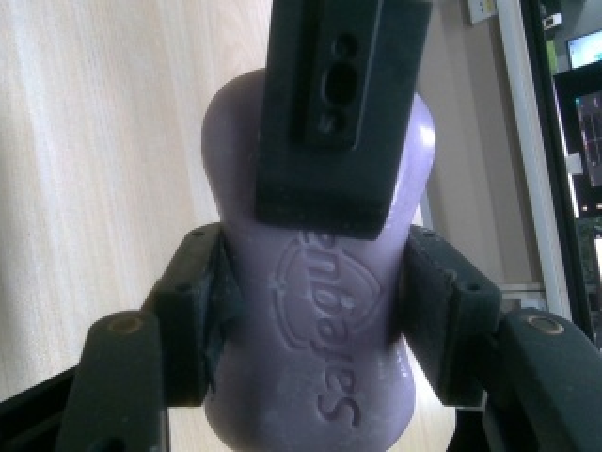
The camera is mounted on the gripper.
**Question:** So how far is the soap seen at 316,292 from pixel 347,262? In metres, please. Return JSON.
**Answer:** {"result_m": 0.008}

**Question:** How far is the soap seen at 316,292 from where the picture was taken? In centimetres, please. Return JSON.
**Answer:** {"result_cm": 8.2}

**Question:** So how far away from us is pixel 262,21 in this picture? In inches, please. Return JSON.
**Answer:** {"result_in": 12.3}

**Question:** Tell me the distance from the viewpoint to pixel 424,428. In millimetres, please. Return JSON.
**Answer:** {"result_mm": 499}

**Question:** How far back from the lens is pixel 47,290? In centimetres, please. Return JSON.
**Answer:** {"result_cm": 15.8}

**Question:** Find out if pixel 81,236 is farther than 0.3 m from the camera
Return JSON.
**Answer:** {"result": false}

